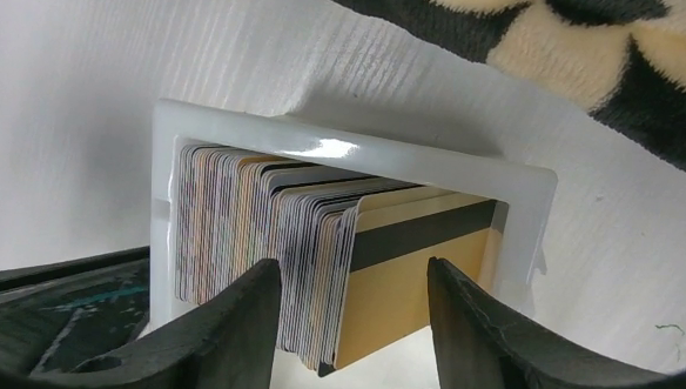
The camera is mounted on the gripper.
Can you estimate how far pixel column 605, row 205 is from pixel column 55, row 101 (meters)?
0.263 meters

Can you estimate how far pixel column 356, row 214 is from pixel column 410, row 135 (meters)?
0.079 meters

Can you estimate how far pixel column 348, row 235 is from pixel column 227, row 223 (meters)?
0.039 meters

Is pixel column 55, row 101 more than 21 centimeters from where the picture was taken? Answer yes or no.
Yes

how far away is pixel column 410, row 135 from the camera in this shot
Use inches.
8.4 inches

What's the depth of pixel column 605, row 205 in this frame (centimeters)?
19.6 centimeters

